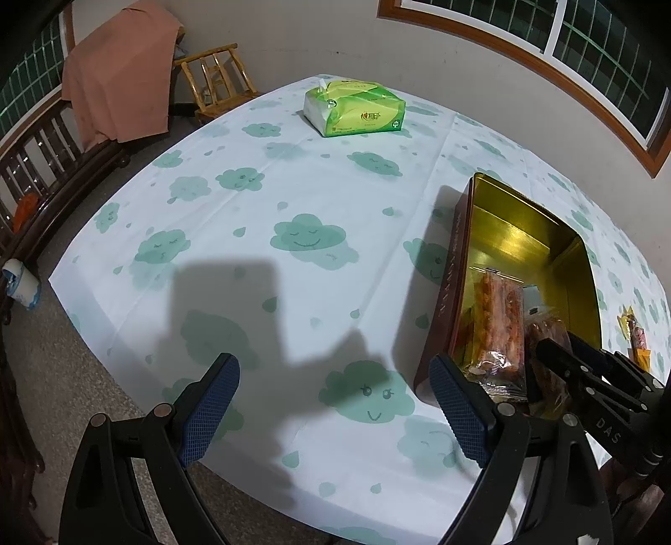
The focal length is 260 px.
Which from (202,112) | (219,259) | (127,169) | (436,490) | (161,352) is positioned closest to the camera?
(436,490)

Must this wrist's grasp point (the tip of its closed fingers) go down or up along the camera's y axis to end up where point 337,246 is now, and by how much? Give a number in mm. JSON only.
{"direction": "up", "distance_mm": 69}

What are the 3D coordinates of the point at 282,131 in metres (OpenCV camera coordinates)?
(-0.078, -0.230, 0.334)

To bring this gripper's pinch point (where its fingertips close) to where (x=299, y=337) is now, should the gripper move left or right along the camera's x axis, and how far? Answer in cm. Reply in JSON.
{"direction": "left", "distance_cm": 2.6}

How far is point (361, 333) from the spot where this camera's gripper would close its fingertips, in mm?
65

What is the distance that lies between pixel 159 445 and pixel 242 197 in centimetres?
25.4

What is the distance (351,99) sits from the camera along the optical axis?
0.980ft

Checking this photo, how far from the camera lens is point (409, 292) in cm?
21.1

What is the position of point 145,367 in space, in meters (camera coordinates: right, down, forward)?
(-0.153, 0.067, 0.161)

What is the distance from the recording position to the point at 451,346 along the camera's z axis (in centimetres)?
13.9

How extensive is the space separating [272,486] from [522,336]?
0.665 ft

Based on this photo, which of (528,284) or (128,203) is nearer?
(528,284)

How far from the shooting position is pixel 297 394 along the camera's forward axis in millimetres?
166

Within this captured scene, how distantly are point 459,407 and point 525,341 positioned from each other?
0.139m

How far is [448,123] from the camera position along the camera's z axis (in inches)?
16.04

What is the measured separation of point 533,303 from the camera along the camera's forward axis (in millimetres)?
191

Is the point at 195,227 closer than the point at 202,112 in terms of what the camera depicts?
Yes

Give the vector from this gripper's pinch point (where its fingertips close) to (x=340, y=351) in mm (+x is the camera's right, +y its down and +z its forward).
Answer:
(5, 13, 53)

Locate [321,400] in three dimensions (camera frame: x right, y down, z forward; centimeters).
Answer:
(-0.9, 7.9, 16.5)

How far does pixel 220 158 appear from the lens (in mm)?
296

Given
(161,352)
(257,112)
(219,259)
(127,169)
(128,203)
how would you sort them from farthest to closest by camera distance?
1. (127,169)
2. (257,112)
3. (128,203)
4. (219,259)
5. (161,352)

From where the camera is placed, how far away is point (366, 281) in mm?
214

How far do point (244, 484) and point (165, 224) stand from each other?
260mm

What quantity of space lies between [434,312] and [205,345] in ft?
0.607

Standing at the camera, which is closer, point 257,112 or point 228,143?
point 228,143

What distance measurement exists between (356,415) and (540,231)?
30.2 cm

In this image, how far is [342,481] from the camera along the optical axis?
0.137m
